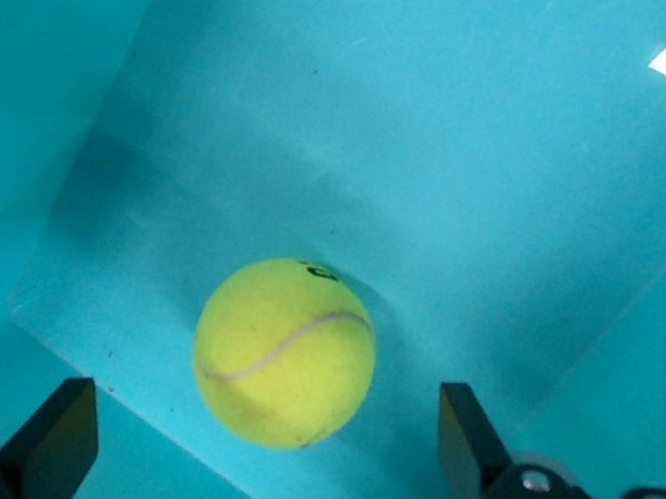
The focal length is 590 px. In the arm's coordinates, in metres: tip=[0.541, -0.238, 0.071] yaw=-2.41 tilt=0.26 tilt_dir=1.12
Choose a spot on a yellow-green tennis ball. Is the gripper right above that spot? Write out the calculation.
Yellow-green tennis ball: at (285, 335)
Spot straight below the gripper: (289, 363)
Offset right in the image ~ -0.003 m
Offset up in the image ~ 0.008 m
Image right, in the arm's axes = (cos(yaw), sin(yaw)) = (cos(-2.41), sin(-2.41)) = (-0.744, -0.668)
Image up, in the arm's axes = (-sin(yaw), cos(yaw)) = (0.668, -0.744)
Move = offset right * image right + offset up * image up = -0.003 * (-0.744, -0.668) + 0.008 * (0.668, -0.744) = (0.008, -0.004) m
Goal = tip + move = (0.541, -0.238) + (0.008, -0.004) = (0.549, -0.242) m
Length of the move = sqrt(0.008**2 + (-0.004)**2) = 0.009 m
Lined up (within 0.02 m)? 0.009 < 0.02, so yes
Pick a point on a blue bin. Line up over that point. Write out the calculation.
Blue bin: at (476, 74)
Spot straight below the gripper: (289, 363)
Offset right in the image ~ 0.054 m
Offset up in the image ~ 0.087 m
Image right, in the arm's axes = (cos(yaw), sin(yaw)) = (cos(-2.41), sin(-2.41)) = (-0.744, -0.668)
Image up, in the arm's axes = (-sin(yaw), cos(yaw)) = (0.668, -0.744)
Move = offset right * image right + offset up * image up = 0.054 * (-0.744, -0.668) + 0.087 * (0.668, -0.744) = (0.018, -0.101) m
Goal = tip + move = (0.541, -0.238) + (0.018, -0.101) = (0.559, -0.339) m
Length of the move = sqrt(0.018**2 + (-0.101)**2) = 0.103 m
Lined up to begin with (within 0.02 m)? 0.103 >= 0.02, so no
